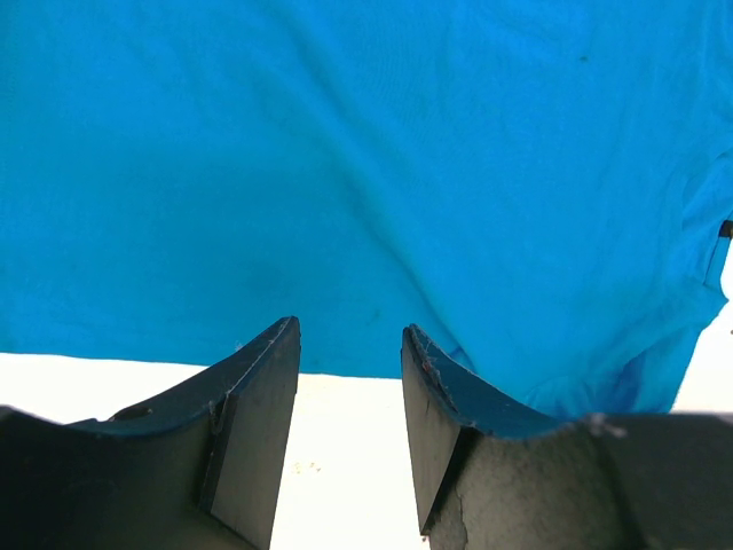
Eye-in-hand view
which nearer point 691,308 or point 396,220:
point 396,220
deeper object, point 418,408 vs point 132,523:
point 418,408
point 156,224 distance from lens:
26 centimetres
camera-to-point 173,352 distance:
28 centimetres
depth reading for point 242,236:
28 centimetres
